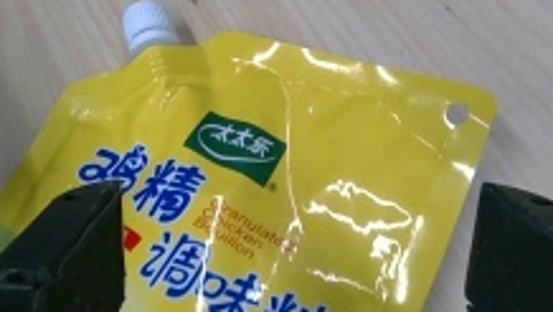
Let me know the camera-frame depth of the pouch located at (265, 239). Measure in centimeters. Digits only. 17.7
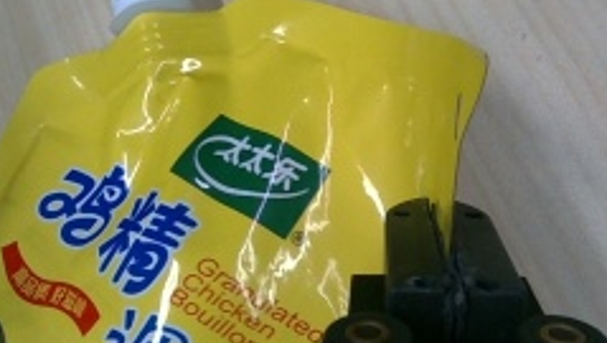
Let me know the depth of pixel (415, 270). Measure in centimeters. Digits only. 7.8
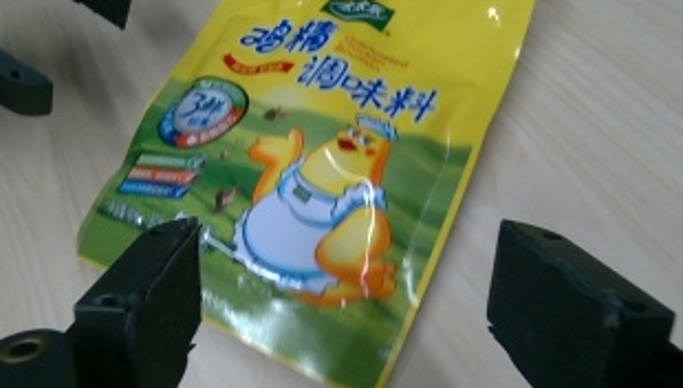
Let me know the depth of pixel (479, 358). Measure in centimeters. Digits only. 16.2
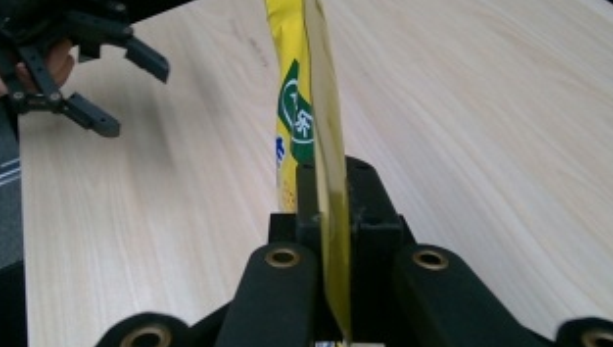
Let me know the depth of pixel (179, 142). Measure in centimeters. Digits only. 39.7
